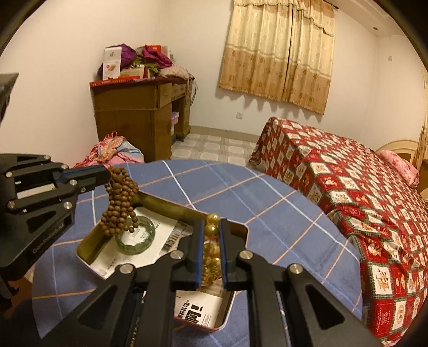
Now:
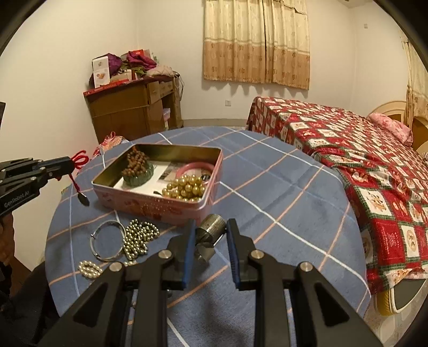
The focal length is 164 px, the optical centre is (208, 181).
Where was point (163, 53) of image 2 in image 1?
[181, 52]
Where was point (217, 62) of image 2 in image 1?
[236, 71]
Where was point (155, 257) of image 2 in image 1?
on the gripper
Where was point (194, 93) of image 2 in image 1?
[206, 100]
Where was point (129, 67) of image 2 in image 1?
[142, 63]
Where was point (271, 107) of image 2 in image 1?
[289, 135]
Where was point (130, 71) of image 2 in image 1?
[143, 67]
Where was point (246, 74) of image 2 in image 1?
[263, 89]
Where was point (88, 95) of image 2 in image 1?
[94, 86]
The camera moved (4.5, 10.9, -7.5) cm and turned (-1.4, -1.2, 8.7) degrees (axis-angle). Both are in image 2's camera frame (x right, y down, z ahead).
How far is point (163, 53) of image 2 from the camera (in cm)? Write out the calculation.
In image 1: (181, 52)
Lens distortion: too large to triangulate
Depth by eye ~ 165.5 cm
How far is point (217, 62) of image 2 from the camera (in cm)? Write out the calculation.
In image 1: (236, 71)
Lens distortion: too large to triangulate
Depth by eye ~ 170.4 cm
